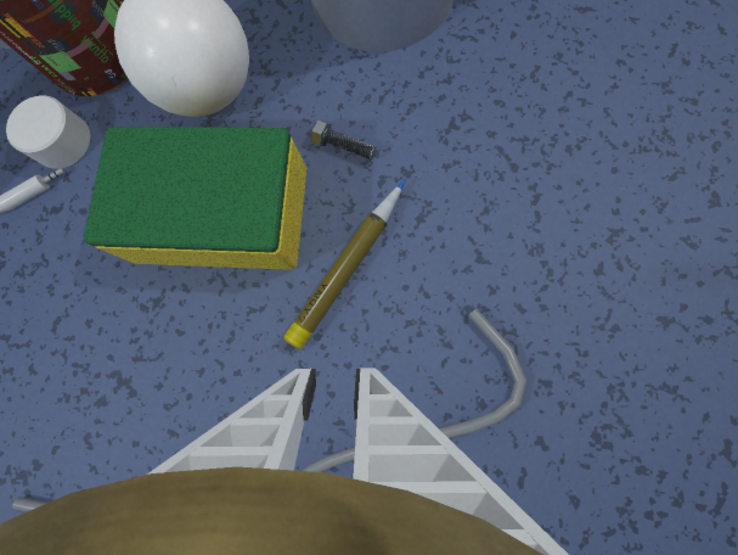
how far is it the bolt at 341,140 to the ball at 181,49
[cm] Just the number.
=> 8.8
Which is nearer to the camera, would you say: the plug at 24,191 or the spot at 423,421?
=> spot at 423,421
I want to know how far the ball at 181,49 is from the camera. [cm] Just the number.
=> 21.8
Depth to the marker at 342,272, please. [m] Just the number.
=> 0.234
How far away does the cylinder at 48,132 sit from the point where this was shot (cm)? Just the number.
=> 25.8
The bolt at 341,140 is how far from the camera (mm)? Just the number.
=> 253
